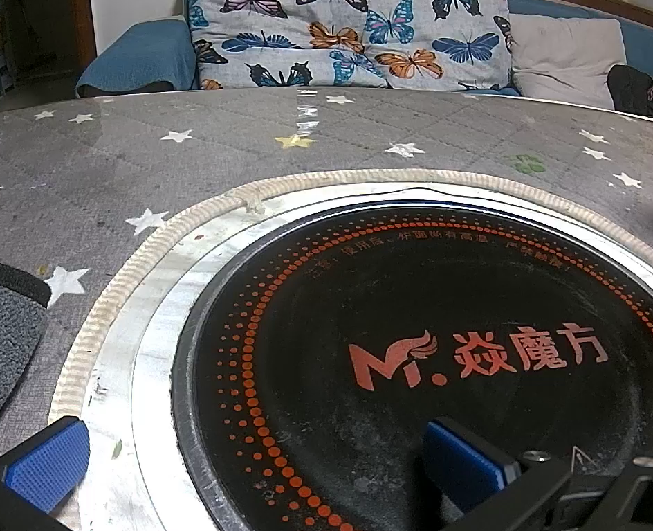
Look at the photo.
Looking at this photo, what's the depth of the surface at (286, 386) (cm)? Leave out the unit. 16
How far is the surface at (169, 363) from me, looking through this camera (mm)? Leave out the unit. 169
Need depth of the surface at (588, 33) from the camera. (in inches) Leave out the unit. 64
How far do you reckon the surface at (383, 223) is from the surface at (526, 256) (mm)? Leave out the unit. 72
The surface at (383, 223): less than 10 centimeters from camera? nope
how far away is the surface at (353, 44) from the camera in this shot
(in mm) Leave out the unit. 1532
